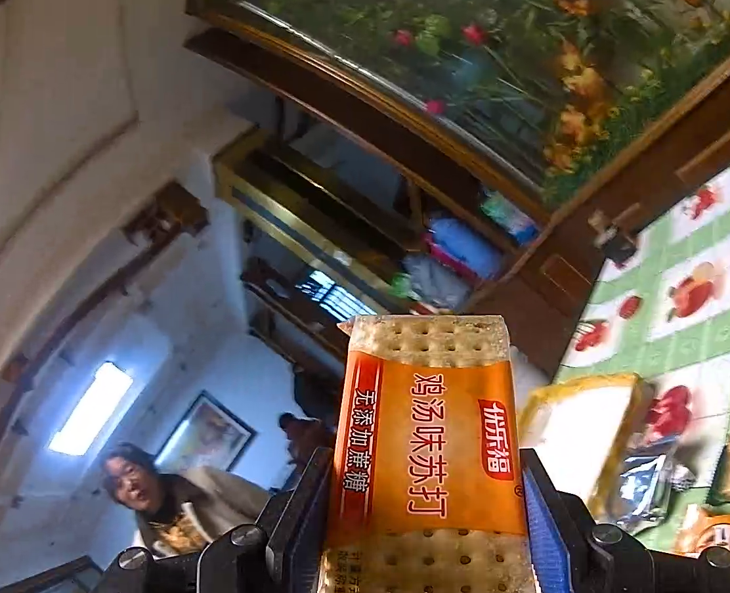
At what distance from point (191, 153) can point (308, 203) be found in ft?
3.18

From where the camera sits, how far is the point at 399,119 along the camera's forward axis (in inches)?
61.75

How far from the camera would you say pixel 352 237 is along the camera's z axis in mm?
2464

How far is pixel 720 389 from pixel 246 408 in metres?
5.32

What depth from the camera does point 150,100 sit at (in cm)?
200.2

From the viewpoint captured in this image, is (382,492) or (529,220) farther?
(529,220)

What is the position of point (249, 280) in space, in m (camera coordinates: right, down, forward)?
(-1.201, -0.184, 4.108)

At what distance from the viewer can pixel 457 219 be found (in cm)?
180.8

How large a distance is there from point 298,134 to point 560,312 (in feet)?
11.18

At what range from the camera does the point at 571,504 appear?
0.07 m

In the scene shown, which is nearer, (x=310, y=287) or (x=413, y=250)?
(x=413, y=250)

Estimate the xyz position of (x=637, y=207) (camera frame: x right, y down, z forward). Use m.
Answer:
(0.908, -0.341, 1.137)

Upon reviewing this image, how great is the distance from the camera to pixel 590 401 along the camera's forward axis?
1.342 ft

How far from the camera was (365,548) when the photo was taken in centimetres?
8.7

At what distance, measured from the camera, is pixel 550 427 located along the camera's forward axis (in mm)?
464

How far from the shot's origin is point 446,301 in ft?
6.57

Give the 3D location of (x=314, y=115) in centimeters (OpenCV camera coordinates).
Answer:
(-26.2, -86.6, 179.1)

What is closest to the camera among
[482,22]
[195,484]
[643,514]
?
[643,514]

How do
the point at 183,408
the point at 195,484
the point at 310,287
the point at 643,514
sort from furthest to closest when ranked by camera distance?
1. the point at 183,408
2. the point at 310,287
3. the point at 195,484
4. the point at 643,514

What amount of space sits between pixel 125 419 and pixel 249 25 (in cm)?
441.6

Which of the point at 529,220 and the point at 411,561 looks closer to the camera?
the point at 411,561

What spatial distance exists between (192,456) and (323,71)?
16.324ft

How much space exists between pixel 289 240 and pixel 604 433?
251.4 cm
